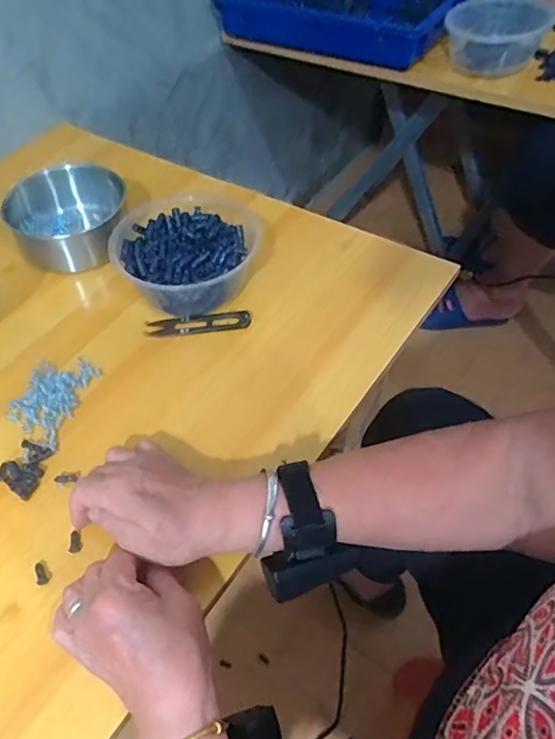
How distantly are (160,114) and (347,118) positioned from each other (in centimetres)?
46.6

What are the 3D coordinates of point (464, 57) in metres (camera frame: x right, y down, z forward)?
(0.224, -0.375, 0.720)

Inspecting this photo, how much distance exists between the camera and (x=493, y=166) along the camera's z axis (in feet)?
4.046

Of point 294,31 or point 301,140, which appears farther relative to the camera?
point 301,140

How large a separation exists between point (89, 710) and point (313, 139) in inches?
47.81

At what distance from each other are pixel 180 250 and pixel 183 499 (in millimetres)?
270

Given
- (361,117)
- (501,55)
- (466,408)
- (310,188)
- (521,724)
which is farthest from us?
(310,188)

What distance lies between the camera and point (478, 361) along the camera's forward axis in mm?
1079

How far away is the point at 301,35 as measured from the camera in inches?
30.36

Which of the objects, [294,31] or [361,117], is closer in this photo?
[294,31]

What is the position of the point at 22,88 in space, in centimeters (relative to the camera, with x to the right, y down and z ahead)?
(-31.4, -34.2, 67.5)

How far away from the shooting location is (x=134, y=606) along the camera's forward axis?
0.285 meters

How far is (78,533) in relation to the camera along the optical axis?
37.6 centimetres

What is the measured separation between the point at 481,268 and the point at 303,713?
933 mm

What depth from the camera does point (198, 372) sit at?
0.481m

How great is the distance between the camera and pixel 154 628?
281 millimetres

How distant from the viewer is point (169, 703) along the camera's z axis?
10.47 inches

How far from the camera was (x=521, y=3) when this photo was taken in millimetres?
728

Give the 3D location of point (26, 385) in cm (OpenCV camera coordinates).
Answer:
(-22.1, 1.4, 45.8)

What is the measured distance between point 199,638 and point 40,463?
0.674 feet

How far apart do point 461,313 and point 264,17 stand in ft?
1.980

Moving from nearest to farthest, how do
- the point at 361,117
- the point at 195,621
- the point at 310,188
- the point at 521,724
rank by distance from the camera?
the point at 521,724 < the point at 195,621 < the point at 361,117 < the point at 310,188

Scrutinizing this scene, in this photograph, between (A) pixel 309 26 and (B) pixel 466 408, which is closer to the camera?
(B) pixel 466 408
